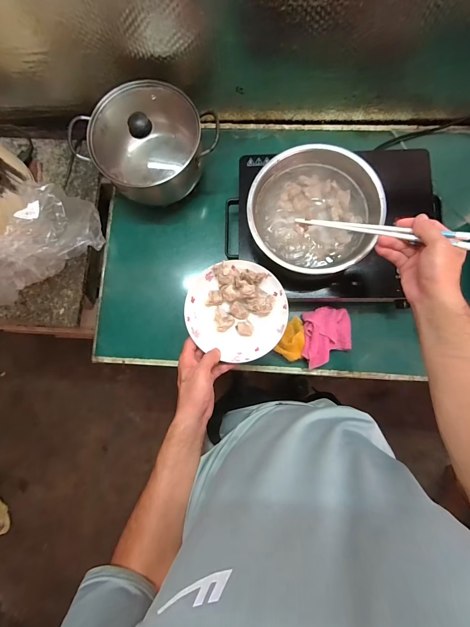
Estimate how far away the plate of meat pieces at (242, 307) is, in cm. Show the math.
Opposite edges: (183, 311), (289, 311)
Actual size ~ 18.6 cm
Size in pixels = 289 - 183 = 106 px
Focal length ~ 280 px
Distance from the camera = focal length * actual size / size in pixels = 280 * 18.6 / 106 = 49.1 cm
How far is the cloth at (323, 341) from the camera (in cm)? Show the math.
Opposite edges: (322, 306), (322, 366)
Actual size ~ 12.2 cm
Size in pixels = 366 - 306 = 60 px
Distance from the camera = focal length * actual size / size in pixels = 280 * 12.2 / 60 = 56.9 cm
